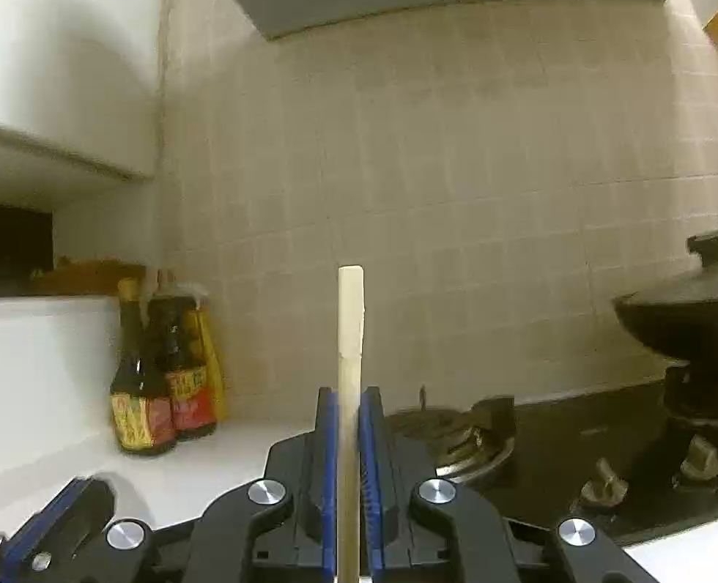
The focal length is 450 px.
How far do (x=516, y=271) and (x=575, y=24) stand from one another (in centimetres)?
52.3

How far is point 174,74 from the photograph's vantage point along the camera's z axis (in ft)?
2.837

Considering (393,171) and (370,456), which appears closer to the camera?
(370,456)

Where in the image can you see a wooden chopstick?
(351,331)

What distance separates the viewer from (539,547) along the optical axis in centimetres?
6.4

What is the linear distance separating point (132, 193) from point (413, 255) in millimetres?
591

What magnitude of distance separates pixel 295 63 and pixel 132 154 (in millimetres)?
368

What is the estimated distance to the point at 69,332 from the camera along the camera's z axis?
0.570 meters

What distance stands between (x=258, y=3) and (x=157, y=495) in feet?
2.645

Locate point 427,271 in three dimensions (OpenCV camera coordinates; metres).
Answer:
(0.117, -0.034, 0.765)

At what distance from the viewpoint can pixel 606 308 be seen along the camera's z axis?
70.5 cm

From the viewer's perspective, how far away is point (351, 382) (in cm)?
10.8

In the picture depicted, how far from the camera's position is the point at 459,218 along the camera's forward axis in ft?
2.476

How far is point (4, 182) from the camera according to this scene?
635mm

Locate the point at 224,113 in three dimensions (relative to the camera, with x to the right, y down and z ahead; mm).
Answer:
(-271, -363, 838)

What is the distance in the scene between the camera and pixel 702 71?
2.139 feet

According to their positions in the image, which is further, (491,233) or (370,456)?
(491,233)

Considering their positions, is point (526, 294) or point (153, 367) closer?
point (153, 367)
